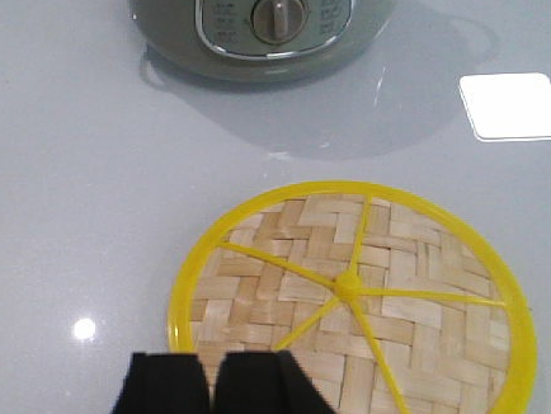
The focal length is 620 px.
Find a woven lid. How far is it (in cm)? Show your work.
Position in the image: (394, 305)
Opposite edges: (203, 236), (528, 395)
Size in pixels = sqrt((528 - 203)^2 + (395 - 236)^2) = 362 px
Real size ≈ 21.6 cm
Depth = focal length * real size / size in pixels = 620 * 21.6 / 362 = 37.0 cm
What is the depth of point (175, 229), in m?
0.464
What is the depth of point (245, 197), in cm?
47.9
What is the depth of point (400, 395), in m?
0.341
